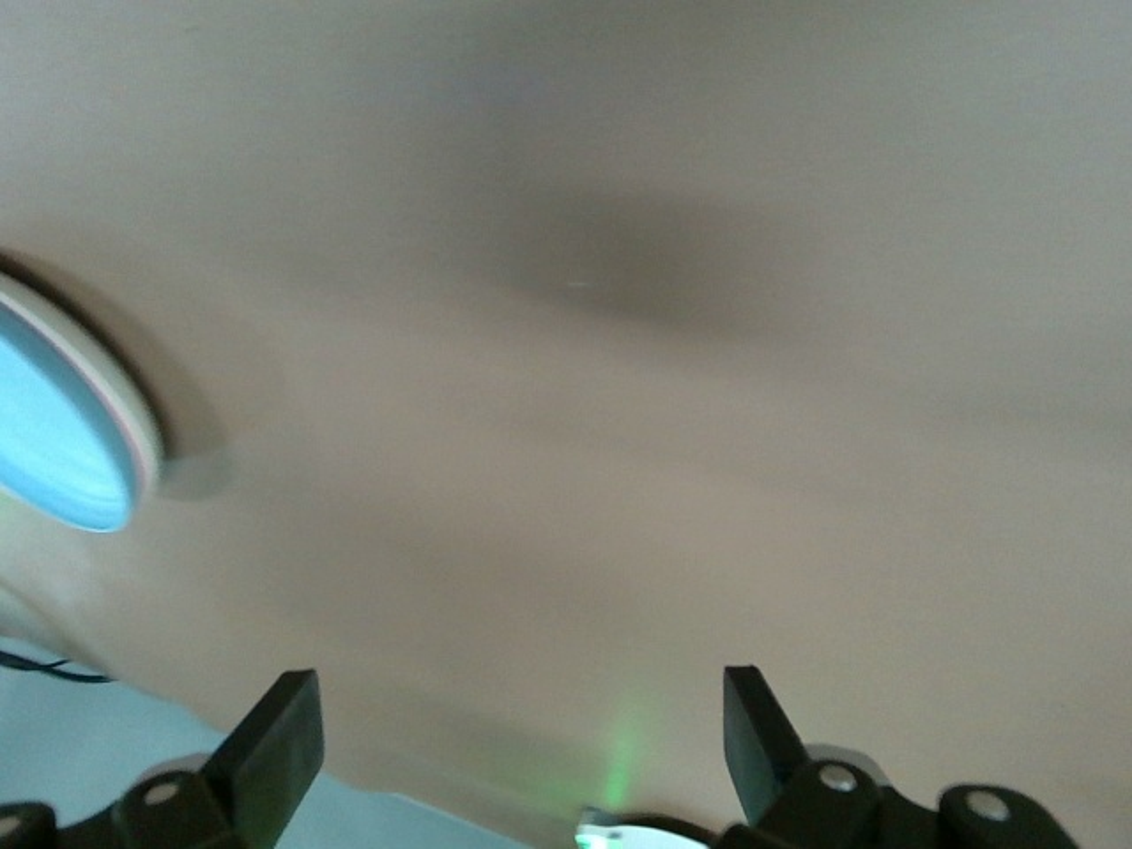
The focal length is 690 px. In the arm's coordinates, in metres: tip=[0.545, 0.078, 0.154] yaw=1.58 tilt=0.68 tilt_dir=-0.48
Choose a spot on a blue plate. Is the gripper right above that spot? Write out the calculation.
Blue plate: pixel (55, 434)
Spot straight below the gripper: (677, 335)
Gap right in the picture ≈ -0.388 m
Gap up in the picture ≈ -0.134 m
Picture right, in the arm's axes = (cos(yaw), sin(yaw)) = (cos(1.58), sin(1.58)) = (-0.009, 1.000)
Picture up, in the arm's axes = (-sin(yaw), cos(yaw)) = (-1.000, -0.009)
Move = gap right × picture right + gap up × picture up = -0.388 × (-0.009, 1.000) + (-0.134) × (-1.000, -0.009) = (0.137, -0.387) m
Goal = tip + move = (0.545, 0.078) + (0.137, -0.387) = (0.682, -0.309) m
Distance to move = √(0.137² + (-0.387)²) = 0.411 m
Lined up (within 0.02 m)? 0.411 ≥ 0.02, so no
